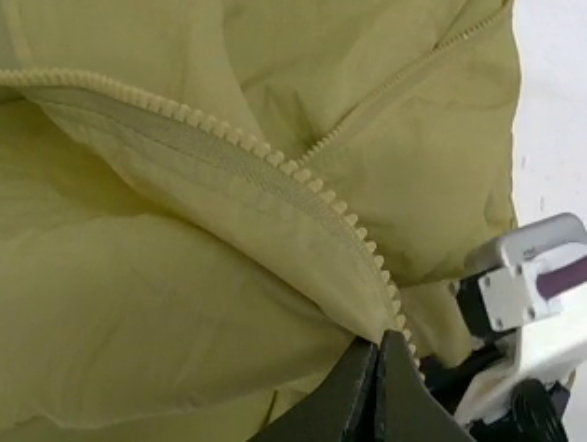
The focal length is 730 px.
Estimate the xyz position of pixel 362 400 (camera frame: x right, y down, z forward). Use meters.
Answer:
(0.010, 0.026, 0.103)

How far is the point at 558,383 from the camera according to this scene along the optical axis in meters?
0.286

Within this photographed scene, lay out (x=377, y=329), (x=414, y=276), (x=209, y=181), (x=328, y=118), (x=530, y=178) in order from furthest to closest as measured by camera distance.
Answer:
(x=530, y=178), (x=414, y=276), (x=328, y=118), (x=209, y=181), (x=377, y=329)

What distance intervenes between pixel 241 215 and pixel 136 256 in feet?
0.179

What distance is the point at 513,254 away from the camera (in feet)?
0.769

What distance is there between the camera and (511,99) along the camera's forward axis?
0.449 metres

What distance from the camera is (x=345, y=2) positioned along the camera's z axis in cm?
35.9

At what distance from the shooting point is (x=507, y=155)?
0.451 meters

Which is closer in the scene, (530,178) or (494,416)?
(494,416)

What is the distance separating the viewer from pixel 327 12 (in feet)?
1.181

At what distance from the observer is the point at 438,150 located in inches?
15.85

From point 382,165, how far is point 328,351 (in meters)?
0.216

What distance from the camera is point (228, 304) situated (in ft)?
0.655

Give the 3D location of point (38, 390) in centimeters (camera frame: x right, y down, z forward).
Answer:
(-7.7, 5.2, 23.4)

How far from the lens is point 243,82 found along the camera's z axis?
359 mm

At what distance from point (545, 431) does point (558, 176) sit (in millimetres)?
314

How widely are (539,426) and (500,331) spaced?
0.057 m

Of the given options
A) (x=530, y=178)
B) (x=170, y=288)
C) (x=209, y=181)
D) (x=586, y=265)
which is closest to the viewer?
(x=209, y=181)

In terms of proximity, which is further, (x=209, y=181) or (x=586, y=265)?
(x=586, y=265)

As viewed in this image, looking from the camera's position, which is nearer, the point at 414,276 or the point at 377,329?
the point at 377,329

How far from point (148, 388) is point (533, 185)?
382 mm

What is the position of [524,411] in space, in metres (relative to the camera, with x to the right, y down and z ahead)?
(0.089, 0.074, 0.271)

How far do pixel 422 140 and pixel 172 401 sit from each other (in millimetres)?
227
